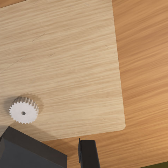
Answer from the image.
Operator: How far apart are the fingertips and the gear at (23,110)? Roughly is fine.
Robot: 6 inches
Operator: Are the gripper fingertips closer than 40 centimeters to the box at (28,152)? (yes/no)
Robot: yes
